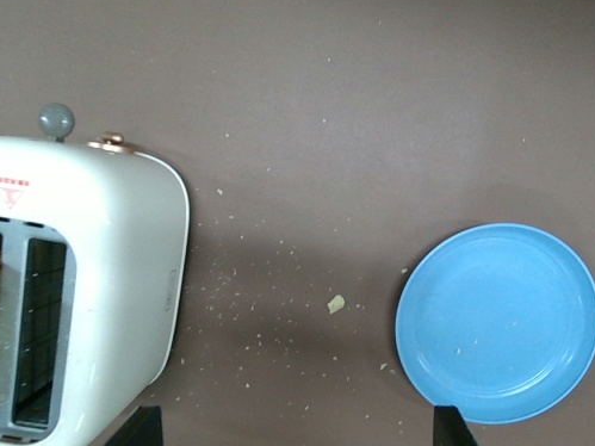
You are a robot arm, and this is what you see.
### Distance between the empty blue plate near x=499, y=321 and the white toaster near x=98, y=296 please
About 36.2 cm.

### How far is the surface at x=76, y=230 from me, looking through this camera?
The depth is 30.0 cm.

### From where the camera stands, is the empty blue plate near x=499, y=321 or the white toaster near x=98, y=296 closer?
The white toaster, by the look of it.

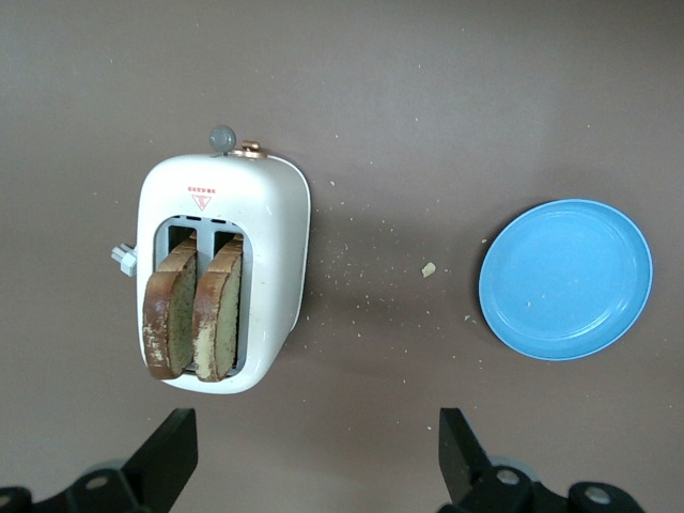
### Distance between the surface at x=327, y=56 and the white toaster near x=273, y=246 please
About 24.8 cm.

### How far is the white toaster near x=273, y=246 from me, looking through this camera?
The depth is 35.9 cm.

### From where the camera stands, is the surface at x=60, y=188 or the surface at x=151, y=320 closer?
The surface at x=151, y=320, by the look of it.

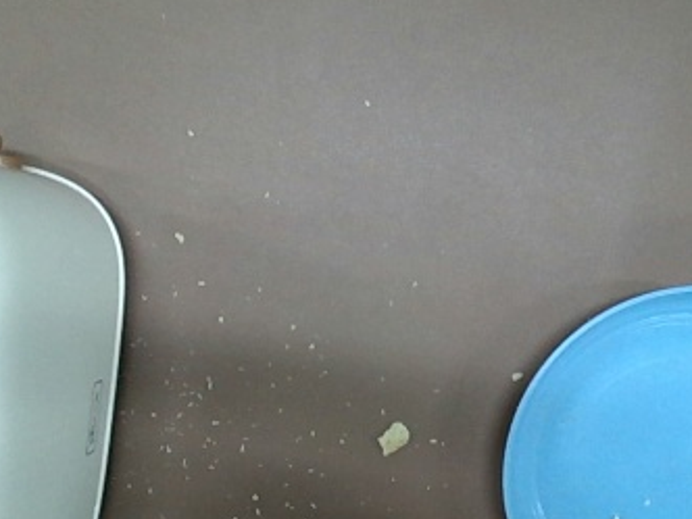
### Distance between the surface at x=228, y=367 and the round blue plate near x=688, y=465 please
About 26.0 cm.

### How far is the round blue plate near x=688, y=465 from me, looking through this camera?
The depth is 43.1 cm.

